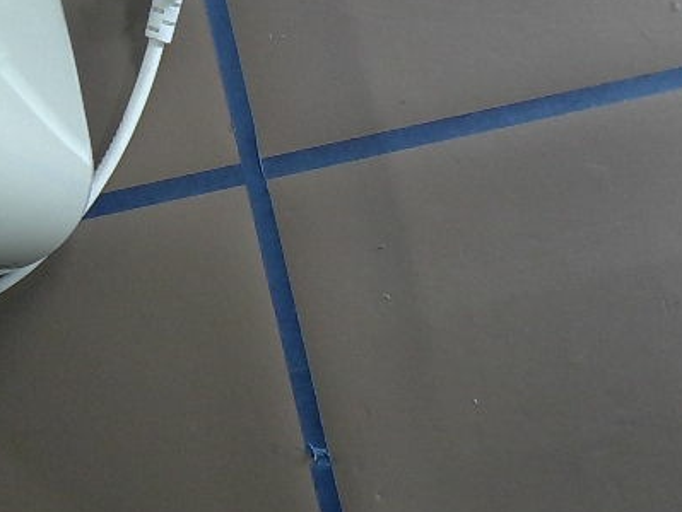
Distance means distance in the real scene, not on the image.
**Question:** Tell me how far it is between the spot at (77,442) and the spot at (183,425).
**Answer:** ~4.8cm.

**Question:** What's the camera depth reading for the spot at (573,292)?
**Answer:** ~35.7cm.

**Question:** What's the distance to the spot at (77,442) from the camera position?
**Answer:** ~35.1cm.

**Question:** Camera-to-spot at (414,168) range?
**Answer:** ~35.3cm.

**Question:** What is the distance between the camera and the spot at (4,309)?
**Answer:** ~34.8cm.

